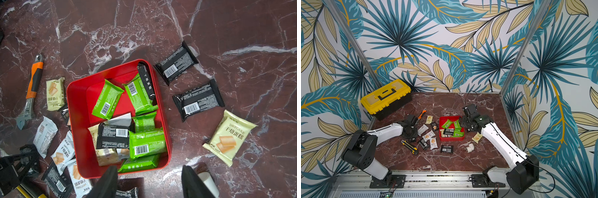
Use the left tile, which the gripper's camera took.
How far forward along the tool axis does the shallow square red storage box at x=77, y=126 sit relative to the gripper's fingertips? Reply in plain English. Answer: Roughly 15.3 cm ahead of the tips.
In this image, is the black packet at x=112, y=135 less than 35 cm from the tips of the fingers? Answer: Yep
Looking at the image, is the shallow square red storage box at x=77, y=126 situated on the gripper's left or right? Reply in plain English. Answer: Hmm, left.
